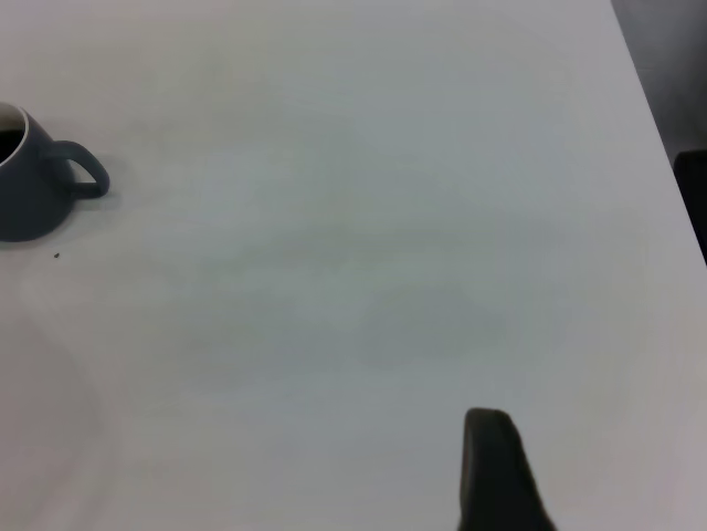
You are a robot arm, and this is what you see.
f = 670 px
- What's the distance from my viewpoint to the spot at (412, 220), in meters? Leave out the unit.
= 0.565
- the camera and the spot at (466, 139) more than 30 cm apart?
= Yes
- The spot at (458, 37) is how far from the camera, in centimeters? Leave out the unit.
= 67.3
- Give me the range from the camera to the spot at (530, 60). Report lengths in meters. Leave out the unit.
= 0.654
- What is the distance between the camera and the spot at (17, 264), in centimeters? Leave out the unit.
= 55.3
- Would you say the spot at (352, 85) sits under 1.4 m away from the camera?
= Yes
